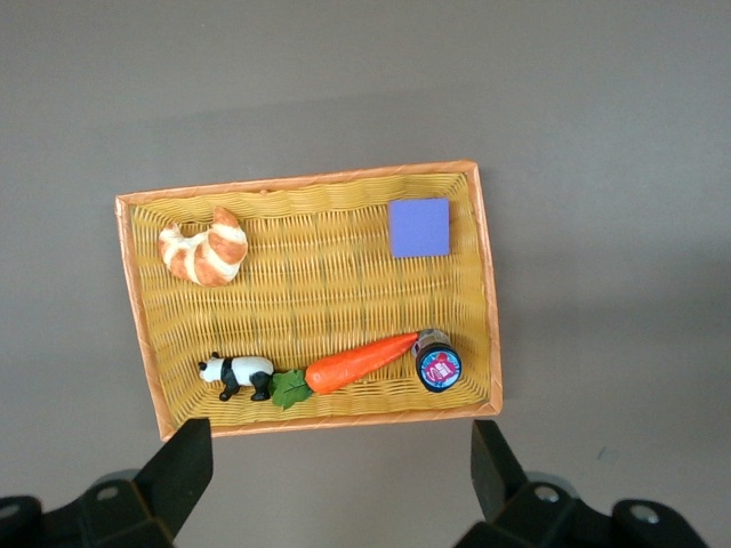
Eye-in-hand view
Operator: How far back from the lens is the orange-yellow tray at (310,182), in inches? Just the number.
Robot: 18.5
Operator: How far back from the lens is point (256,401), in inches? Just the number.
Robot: 20.7
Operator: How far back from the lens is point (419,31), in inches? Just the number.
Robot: 20.1
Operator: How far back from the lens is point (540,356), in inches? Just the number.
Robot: 21.8
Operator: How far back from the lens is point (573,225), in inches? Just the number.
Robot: 21.0
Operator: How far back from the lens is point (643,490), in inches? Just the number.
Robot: 22.5
